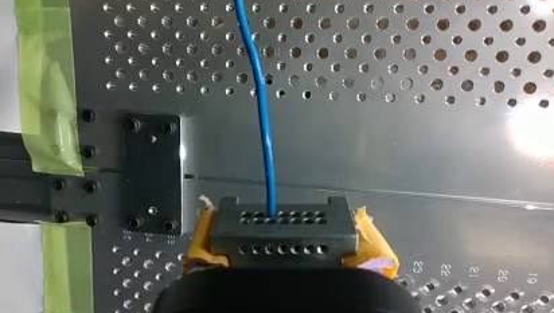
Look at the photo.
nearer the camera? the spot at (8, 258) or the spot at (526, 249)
spot at (526, 249)
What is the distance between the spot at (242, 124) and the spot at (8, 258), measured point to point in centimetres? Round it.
26
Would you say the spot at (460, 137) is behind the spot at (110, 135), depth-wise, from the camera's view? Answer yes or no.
no
